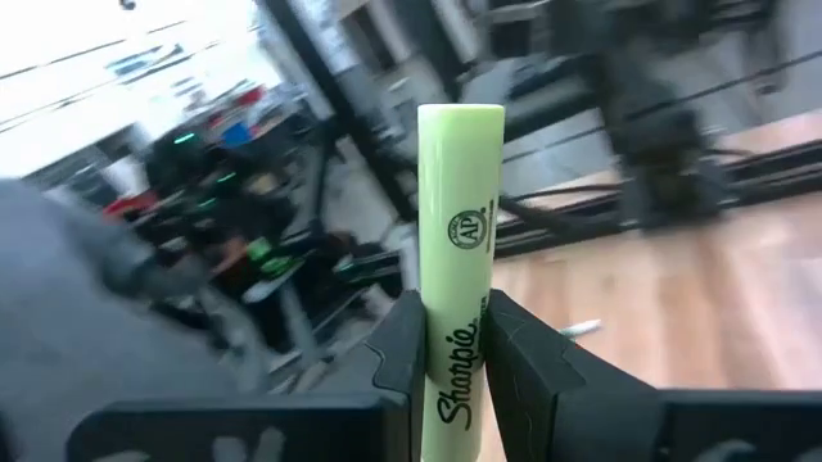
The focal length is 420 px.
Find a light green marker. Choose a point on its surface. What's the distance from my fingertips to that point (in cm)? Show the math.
Where the fingertips would meet: pixel (452, 303), depth ≈ 10.9 cm
Light green marker: pixel (459, 231), depth ≈ 9.1 cm
Forward = object depth - fingertip depth = 9.1 - 10.9 = -1.8 cm
Right of the fingertips ≈ 0.0 cm
Down from the fingertips ≈ -1.9 cm
Distance = √(forward² + right² + down²) = √((-1.8)² + 0.0² + (-1.9)²) = 2.6 cm
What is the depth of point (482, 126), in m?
0.088
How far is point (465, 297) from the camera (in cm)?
9.4
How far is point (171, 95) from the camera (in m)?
3.864
